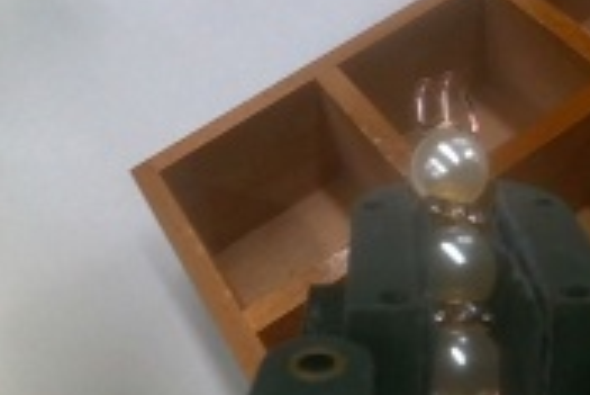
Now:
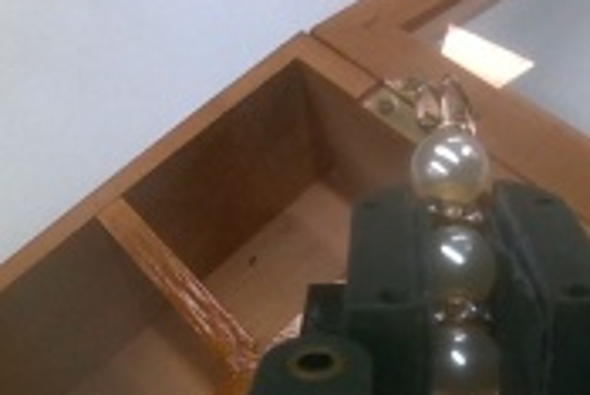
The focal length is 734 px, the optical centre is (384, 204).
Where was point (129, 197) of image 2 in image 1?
out of view
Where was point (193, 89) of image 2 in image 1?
out of view
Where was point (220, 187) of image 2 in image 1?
out of view
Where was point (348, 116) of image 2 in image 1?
out of view
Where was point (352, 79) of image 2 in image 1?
out of view
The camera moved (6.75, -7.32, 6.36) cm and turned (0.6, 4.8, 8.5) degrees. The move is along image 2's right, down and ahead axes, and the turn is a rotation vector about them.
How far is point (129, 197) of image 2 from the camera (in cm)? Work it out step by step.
Same point in image 1: out of view, so can't triangulate
Depth by eye ≈ 17.3 cm
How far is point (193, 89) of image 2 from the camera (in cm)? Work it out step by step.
Same point in image 1: out of view, so can't triangulate
Depth by eye ≈ 26.0 cm
